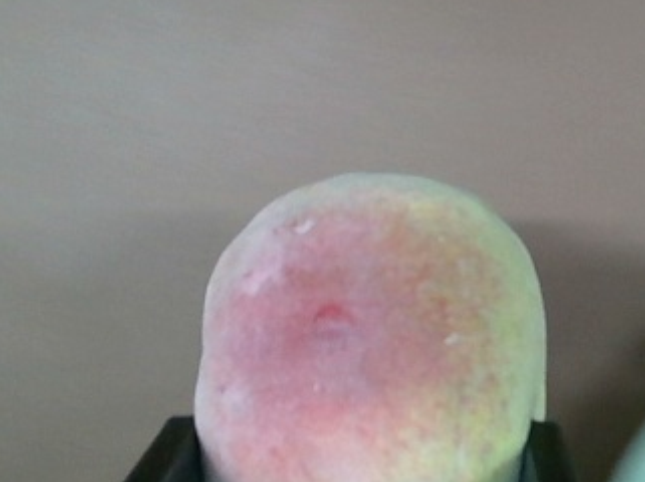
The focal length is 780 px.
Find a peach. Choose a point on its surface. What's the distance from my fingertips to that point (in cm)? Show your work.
Where the fingertips would meet: at (367, 456), depth ≈ 16.4 cm
Peach: at (370, 382), depth ≈ 13.0 cm
Ahead = object depth − fingertip depth = 13.0 − 16.4 = -3.4 cm
Right of the fingertips ≈ 0.3 cm
Down from the fingertips ≈ -2.5 cm
Straight-line distance = √(ahead² + right² + down²) = √((-3.4)² + 0.3² + (-2.5)²) = 4.2 cm
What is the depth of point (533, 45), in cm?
27.6
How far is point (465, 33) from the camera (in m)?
0.28
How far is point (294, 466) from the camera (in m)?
0.13
